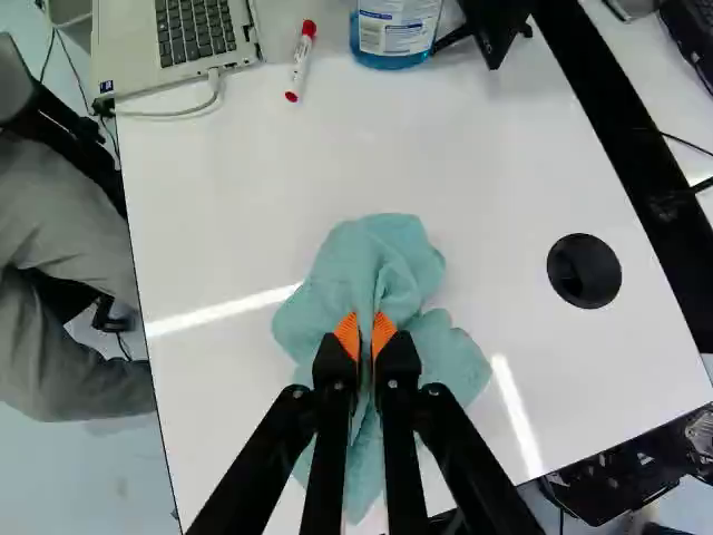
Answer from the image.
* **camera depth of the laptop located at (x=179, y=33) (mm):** 340
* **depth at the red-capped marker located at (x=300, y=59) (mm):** 340
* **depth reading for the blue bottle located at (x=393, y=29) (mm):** 304
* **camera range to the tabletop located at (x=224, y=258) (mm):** 303
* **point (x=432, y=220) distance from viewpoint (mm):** 320
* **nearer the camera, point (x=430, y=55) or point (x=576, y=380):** point (x=576, y=380)
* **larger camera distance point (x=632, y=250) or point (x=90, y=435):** point (x=90, y=435)
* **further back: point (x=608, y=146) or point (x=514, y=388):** point (x=608, y=146)
